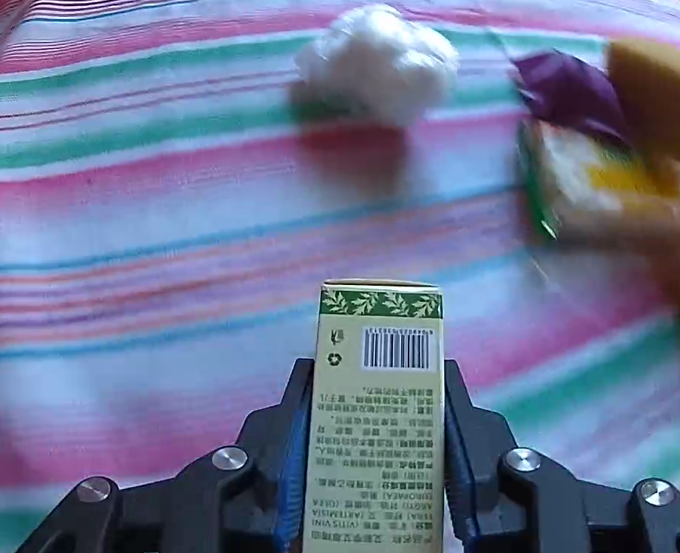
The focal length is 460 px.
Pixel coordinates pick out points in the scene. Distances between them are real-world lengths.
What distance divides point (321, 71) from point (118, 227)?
9.5 cm

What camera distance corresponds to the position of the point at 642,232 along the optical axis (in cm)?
15.8

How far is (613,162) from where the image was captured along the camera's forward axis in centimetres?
16.1

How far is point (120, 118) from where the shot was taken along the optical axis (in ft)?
0.53

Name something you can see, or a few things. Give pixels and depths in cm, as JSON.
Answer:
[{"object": "white cotton wad", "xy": [378, 65], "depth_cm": 15.3}, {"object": "green-edged snack packet", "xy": [600, 187], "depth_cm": 15.4}, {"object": "purple wrapper", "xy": [570, 91], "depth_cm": 16.3}, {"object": "small green-and-cream carton", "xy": [378, 431], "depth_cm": 9.2}, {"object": "striped tablecloth", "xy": [126, 195], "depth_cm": 14.8}]

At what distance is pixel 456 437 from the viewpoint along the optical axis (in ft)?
0.28

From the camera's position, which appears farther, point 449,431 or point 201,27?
point 201,27

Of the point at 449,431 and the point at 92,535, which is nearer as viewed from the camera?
the point at 92,535

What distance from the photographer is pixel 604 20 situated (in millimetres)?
256

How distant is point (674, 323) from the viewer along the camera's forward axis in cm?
15.3

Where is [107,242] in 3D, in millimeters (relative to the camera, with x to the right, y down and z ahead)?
(-79, -11, 139)

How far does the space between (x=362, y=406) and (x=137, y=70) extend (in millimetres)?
172

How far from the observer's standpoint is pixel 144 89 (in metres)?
0.17

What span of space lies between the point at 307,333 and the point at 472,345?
0.05m

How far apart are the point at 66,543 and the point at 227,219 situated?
0.11 metres

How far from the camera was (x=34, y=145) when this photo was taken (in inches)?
5.91

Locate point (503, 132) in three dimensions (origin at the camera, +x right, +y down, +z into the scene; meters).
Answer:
(0.072, -0.064, 0.186)

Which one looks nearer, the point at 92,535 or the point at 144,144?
the point at 92,535
